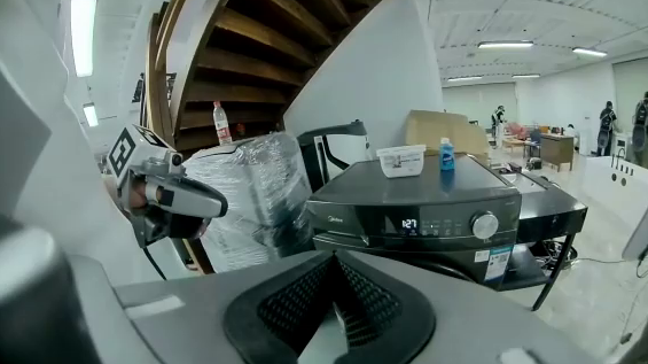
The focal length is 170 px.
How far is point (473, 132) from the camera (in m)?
0.966
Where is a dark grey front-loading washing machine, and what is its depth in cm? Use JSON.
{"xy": [429, 206], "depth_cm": 36.9}
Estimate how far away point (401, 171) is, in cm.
57.5
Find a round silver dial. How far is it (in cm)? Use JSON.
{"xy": [485, 223], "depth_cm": 31.1}
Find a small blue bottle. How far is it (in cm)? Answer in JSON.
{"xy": [445, 155], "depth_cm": 54.9}
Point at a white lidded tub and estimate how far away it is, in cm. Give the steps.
Location: (401, 160)
Endpoints: (379, 163), (424, 159)
Size in the image = √((424 − 379)² + (163 − 159)²) = 45 px
Actual size ≈ 15.3 cm
Depth = focal length × actual size ÷ size in the image = 170 × 15.3 ÷ 45 = 57.8 cm
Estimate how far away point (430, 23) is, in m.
2.164
